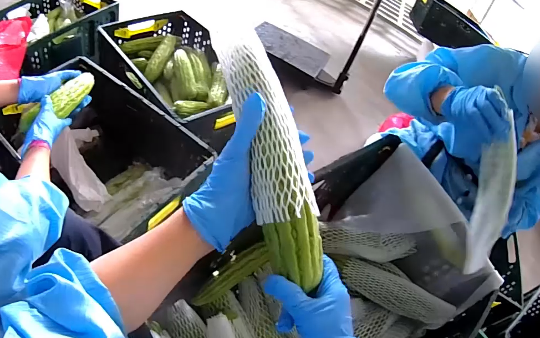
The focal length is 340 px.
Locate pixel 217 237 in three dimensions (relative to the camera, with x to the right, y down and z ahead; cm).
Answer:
(-5.3, 7.0, 34.6)

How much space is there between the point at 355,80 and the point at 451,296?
147.4 centimetres

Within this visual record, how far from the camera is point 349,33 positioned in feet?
7.710

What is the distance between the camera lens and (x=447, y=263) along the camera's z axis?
0.650 m

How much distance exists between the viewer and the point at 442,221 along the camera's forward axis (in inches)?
24.29

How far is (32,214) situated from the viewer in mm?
376

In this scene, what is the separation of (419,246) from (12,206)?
764mm

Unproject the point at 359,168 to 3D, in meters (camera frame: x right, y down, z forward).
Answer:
(0.187, -0.003, 0.694)

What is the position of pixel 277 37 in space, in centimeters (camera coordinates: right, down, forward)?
(6.8, -69.9, 175.6)

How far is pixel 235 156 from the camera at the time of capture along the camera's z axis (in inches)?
13.85

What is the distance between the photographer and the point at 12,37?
692mm

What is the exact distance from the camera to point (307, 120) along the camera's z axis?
5.302 ft

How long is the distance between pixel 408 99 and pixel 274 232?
1.563 feet

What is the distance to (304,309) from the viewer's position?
0.315 m

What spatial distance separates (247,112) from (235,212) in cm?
10.4

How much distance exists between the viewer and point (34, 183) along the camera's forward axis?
412 mm
